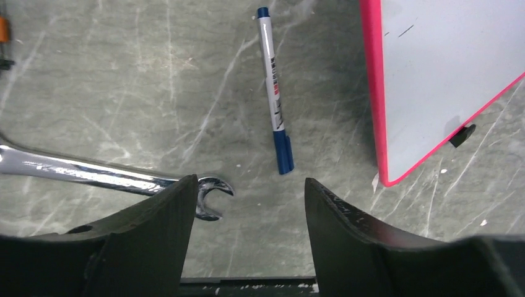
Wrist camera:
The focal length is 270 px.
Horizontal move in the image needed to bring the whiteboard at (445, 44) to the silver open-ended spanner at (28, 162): left.
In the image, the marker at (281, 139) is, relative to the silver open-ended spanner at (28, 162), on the right.
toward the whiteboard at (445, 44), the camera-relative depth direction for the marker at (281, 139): closer
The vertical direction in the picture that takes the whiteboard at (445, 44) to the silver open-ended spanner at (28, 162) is down.
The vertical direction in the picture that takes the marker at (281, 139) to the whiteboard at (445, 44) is up.
